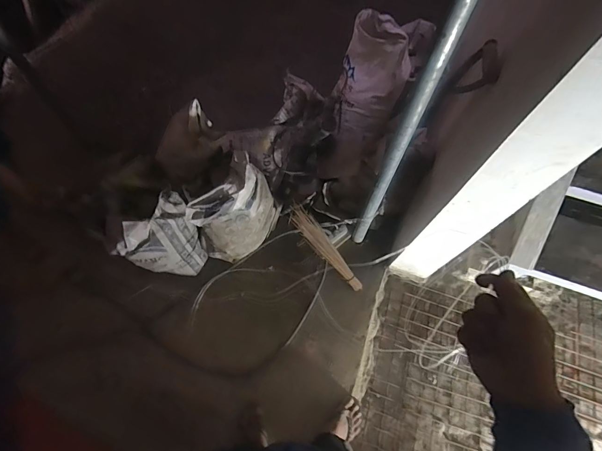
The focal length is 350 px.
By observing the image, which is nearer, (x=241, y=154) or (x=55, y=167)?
(x=241, y=154)

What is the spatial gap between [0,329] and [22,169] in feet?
2.19

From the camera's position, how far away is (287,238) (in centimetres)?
152.6

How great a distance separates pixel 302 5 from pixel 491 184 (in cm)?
177.9

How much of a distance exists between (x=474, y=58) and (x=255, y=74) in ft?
4.86

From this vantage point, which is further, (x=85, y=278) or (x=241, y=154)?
(x=85, y=278)

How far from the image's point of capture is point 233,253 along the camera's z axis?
1.39 meters

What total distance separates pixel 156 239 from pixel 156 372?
558 millimetres

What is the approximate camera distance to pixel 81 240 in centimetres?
139.2

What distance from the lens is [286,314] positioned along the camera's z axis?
4.731ft

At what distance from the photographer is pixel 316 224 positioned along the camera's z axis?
4.750 ft

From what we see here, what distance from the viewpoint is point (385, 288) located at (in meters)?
1.53

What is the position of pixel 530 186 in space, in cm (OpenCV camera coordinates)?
(53.1, -9.2, 88.2)

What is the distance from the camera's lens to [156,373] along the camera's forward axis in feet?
4.35

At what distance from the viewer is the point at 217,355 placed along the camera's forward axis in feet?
4.53

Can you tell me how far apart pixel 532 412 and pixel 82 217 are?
153.0cm

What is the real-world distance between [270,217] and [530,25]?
97.8 centimetres

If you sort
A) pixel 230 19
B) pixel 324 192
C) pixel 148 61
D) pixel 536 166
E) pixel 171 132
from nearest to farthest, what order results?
pixel 536 166, pixel 171 132, pixel 324 192, pixel 148 61, pixel 230 19

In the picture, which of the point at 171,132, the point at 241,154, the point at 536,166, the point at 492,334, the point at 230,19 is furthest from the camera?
the point at 230,19

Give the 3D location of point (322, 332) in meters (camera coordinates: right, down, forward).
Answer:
(0.082, 0.437, 1.446)

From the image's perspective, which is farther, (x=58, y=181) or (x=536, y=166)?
(x=58, y=181)

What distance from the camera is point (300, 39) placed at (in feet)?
7.29

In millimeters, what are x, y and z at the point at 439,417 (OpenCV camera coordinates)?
(513, 724, 1381)
